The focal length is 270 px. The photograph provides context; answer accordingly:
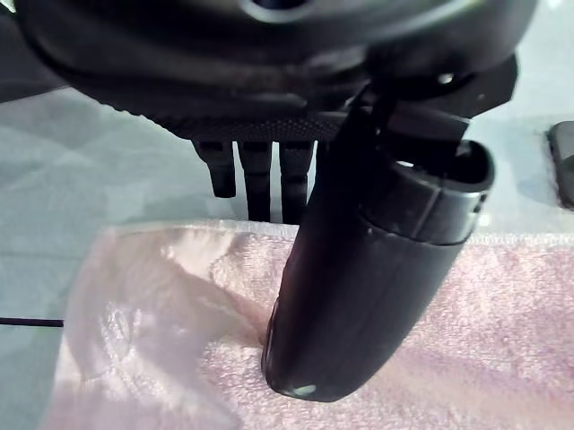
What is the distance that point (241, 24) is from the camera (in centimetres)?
3.8

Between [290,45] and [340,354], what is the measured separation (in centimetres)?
6.3

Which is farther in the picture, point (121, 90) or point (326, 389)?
point (326, 389)

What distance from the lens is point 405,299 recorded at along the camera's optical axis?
53mm

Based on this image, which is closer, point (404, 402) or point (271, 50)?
point (271, 50)

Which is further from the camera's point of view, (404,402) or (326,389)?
(404,402)

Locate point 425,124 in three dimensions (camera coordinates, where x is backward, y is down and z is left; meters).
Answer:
(-0.047, -0.018, -0.022)

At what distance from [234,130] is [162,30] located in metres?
0.031

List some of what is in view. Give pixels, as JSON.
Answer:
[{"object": "pink cloth", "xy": [502, 340]}]

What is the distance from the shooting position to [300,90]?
0.047 metres

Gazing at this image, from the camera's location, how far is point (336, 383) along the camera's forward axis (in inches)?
2.90

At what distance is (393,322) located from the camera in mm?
57

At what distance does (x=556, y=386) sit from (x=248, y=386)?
0.118 metres

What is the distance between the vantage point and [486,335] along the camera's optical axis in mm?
113

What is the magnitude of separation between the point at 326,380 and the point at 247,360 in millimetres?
45

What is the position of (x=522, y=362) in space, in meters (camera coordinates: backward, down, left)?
(-0.108, 0.055, -0.089)

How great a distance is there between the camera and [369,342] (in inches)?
2.40

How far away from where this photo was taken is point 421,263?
48 mm
